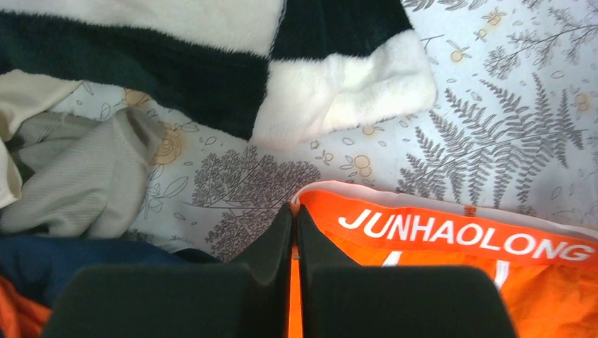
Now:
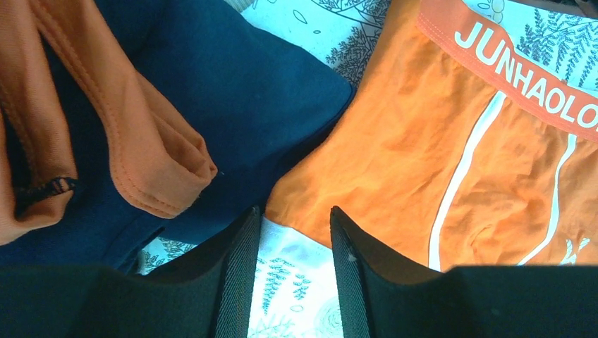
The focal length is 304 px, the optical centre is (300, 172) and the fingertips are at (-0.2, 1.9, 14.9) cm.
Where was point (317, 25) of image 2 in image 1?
[194, 219]
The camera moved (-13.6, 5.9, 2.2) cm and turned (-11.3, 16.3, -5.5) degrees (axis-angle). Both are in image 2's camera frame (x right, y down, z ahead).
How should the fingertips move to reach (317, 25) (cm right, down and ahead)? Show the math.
Same point in image 1: (194, 219)
Lens distortion: small
Corrected for the turn = (194, 219) rotated by (11.3, -16.3, 5.5) degrees = (83, 144)
Shift in x = 83 - 317 = -234 px
Pixels from centre = 83 - 300 = -217 px
Depth = (focal length × move right - pixels from centre × move ahead) / shift = (304 × (-13.6) - (-217) × 2.2) / (-234) = (-4134.4 - (-477.4)) / (-234) = -3657 / (-234) = 15.6 cm
Right of the camera = (x - centre x) × depth / focal length = (317 - 300) × 15.6 / 304 = 0.9 cm
Down from the camera = (y - centre y) × depth / focal length = (25 - 172) × 15.6 / 304 = -7.5 cm
Offset = (right, down, depth) - fingertips = (0.9, -7.5, 15.6) - (-0.2, 1.9, 14.9) = (1.1, -9.4, 0.7) cm
Between the fingers? no
